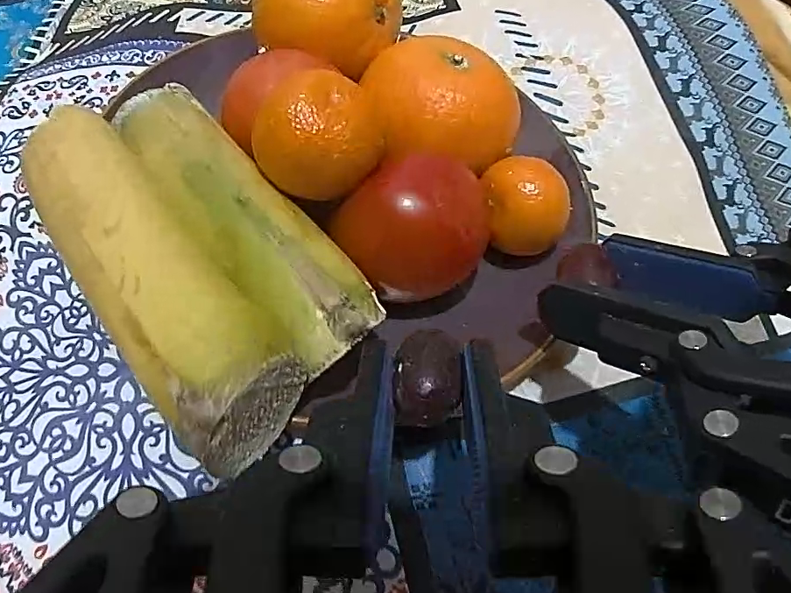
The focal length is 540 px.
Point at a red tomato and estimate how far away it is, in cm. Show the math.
Position in the image: (413, 226)
Edge pixels: (374, 172), (464, 279)
Apparent size = √((464 - 374)² + (279 - 172)²) = 140 px
Physical size ≈ 4.1 cm
Depth = focal length · physical size / apparent size = 540 · 4.1 / 140 = 15.8 cm
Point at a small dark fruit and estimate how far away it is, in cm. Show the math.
Position in the image: (427, 384)
Edge pixels: (427, 328), (427, 427)
Apparent size = 427 - 328 = 99 px
Physical size ≈ 2.4 cm
Depth = focal length · physical size / apparent size = 540 · 2.4 / 99 = 13.1 cm
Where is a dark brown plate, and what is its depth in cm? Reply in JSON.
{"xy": [496, 309], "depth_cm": 17.4}
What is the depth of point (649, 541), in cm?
6.3
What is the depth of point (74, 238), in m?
0.109
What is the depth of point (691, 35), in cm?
27.4
